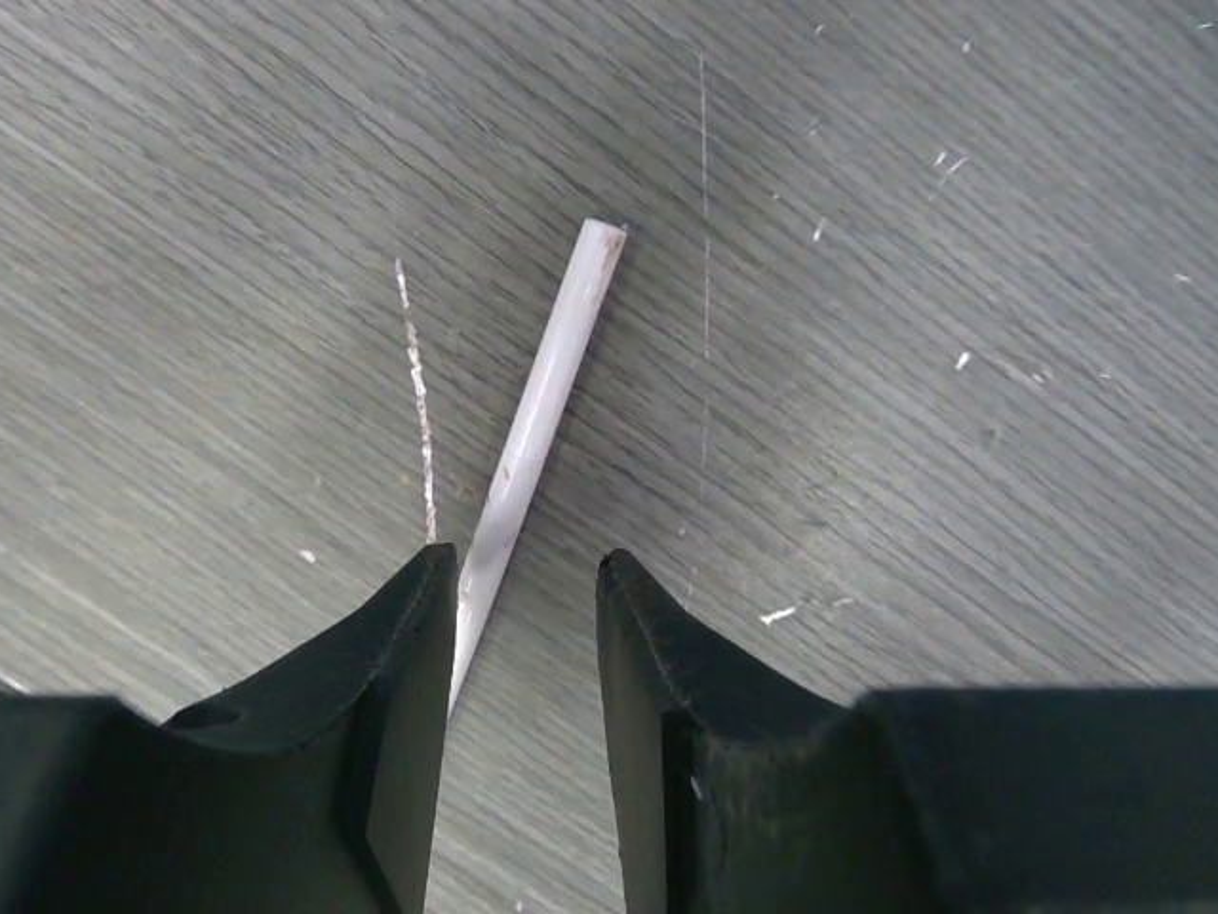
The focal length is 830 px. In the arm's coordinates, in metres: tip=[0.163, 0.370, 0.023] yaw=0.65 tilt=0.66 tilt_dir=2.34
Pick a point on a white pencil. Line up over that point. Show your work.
White pencil: pixel (596, 256)
Going straight down, the gripper lands at: (527, 547)
Gap right in the picture: about 0.013 m
Gap up in the picture: about 0.055 m
Picture right, in the arm's axes = (cos(yaw), sin(yaw)) = (cos(0.65), sin(0.65)) = (0.796, 0.605)
Picture up, in the arm's axes = (-sin(yaw), cos(yaw)) = (-0.605, 0.796)
Move = gap right * picture right + gap up * picture up = 0.013 * (0.796, 0.605) + 0.055 * (-0.605, 0.796) = (-0.023, 0.052) m
Goal = tip + move = (0.163, 0.370) + (-0.023, 0.052) = (0.140, 0.422) m
Length of the move = sqrt((-0.023)^2 + 0.052^2) = 0.057 m
Lined up already (within 0.02 m)? 0.057 >= 0.02, so no
